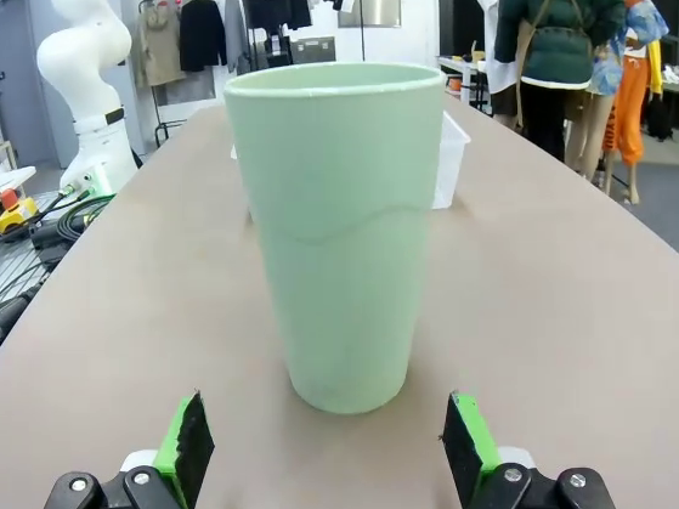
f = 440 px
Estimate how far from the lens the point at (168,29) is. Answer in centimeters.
325.5
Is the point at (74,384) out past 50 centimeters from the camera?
no
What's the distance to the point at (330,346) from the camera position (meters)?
0.188
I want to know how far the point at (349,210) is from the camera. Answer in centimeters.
14.8
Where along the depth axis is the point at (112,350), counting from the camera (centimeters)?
26.4
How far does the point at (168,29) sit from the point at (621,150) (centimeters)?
356.7
